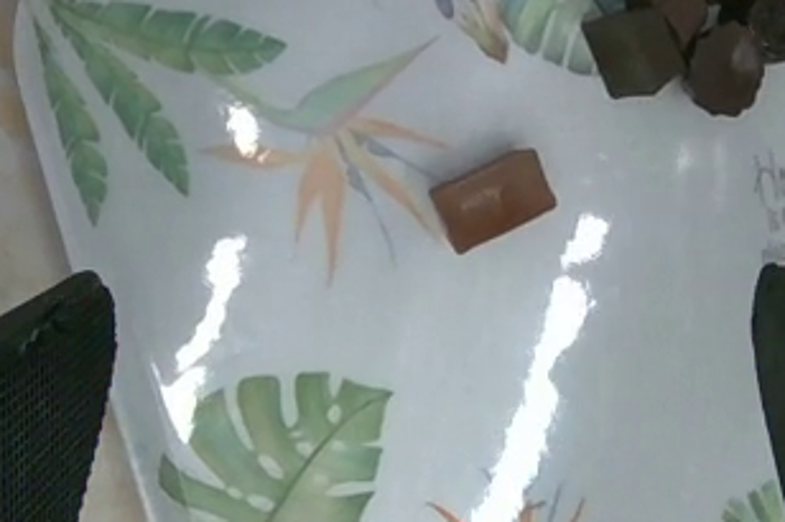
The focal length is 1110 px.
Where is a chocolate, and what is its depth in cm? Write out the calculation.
Pixel: (493, 197)
Endpoints: (444, 221), (544, 177)
Size in the image = √((544 − 444)² + (221 − 177)²) = 109 px
Actual size ≈ 3.4 cm
Distance from the camera = focal length × actual size ÷ size in the image = 1110 × 3.4 ÷ 109 = 34.6 cm
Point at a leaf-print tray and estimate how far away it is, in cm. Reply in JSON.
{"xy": [449, 444], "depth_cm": 36.0}
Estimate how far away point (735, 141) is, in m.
0.38
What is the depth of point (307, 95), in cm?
33.8
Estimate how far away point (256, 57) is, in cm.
33.3
